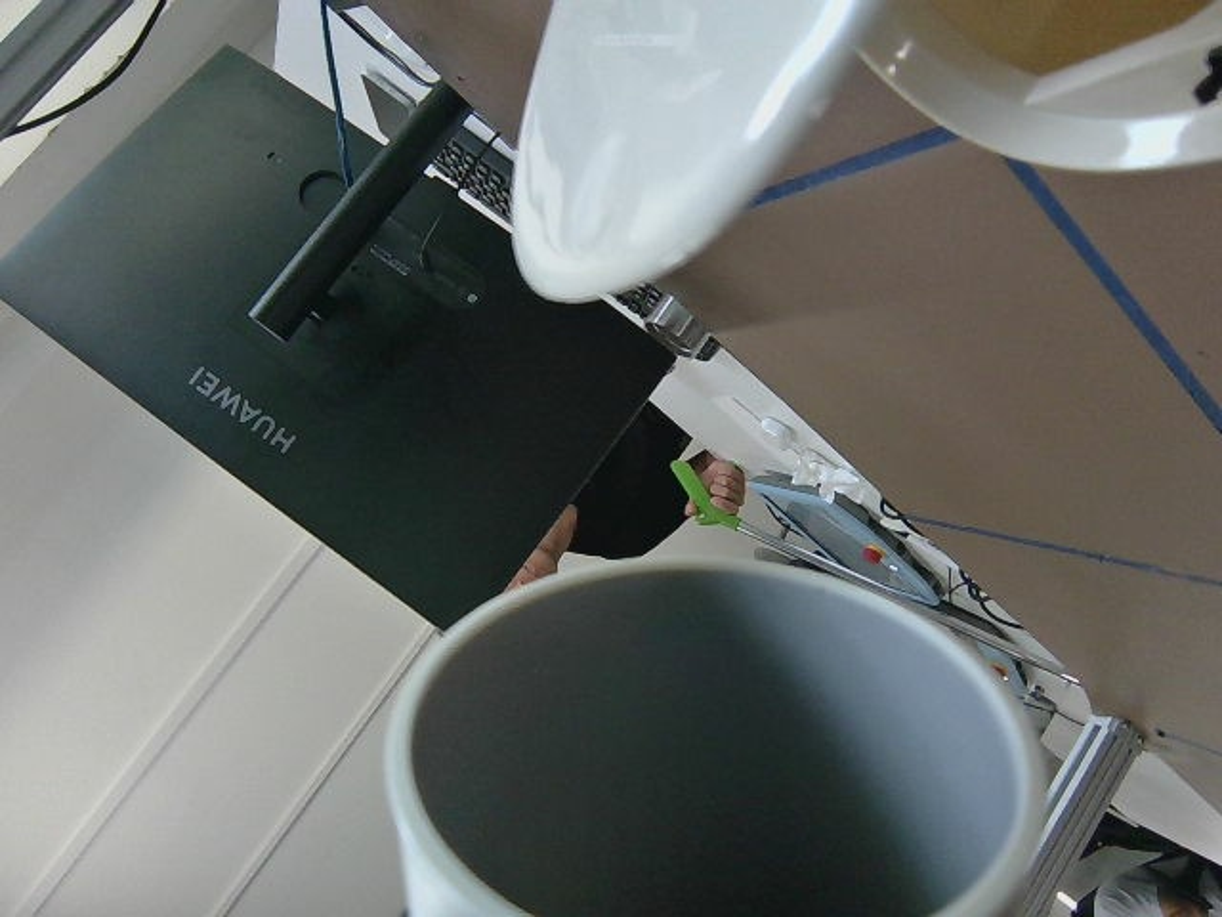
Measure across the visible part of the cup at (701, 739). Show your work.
Actual span ≈ 8.4 cm
Opposite edges: (388, 739), (1032, 739)
Span in pixels = 1032 − 388 = 644 px
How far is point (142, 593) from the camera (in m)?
2.32
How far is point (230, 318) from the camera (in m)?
0.77
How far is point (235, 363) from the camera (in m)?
0.76
